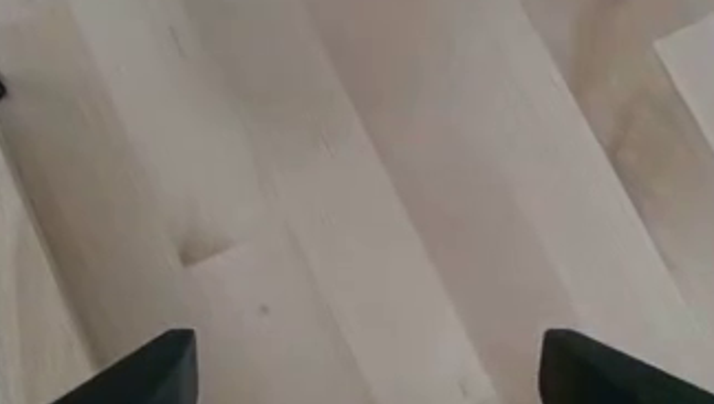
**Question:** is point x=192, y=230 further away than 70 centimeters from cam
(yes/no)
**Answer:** no

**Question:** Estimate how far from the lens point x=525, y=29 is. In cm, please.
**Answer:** 33.6 centimeters

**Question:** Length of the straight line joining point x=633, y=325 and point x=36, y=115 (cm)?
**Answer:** 26.8 centimeters

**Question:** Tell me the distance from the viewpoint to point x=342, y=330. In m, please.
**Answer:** 0.292 meters

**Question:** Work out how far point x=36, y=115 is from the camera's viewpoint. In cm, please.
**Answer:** 30.0 centimeters

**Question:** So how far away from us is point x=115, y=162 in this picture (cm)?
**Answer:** 29.8 centimeters

